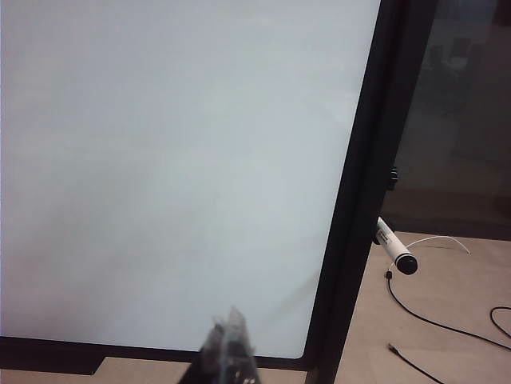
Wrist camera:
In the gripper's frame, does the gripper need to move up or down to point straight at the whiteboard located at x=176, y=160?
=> down
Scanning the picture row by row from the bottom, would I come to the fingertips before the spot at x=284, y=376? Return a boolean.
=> false
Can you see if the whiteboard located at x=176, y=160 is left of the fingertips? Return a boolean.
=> true
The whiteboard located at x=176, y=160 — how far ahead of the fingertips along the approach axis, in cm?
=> 21.1 centimeters
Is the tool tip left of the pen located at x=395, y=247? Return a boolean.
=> true
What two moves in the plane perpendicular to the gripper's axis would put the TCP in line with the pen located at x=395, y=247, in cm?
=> right: 11.4 centimeters, down: 10.9 centimeters
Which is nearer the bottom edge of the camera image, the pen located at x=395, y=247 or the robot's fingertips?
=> the robot's fingertips
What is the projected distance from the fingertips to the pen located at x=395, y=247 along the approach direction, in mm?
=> 165 millimeters
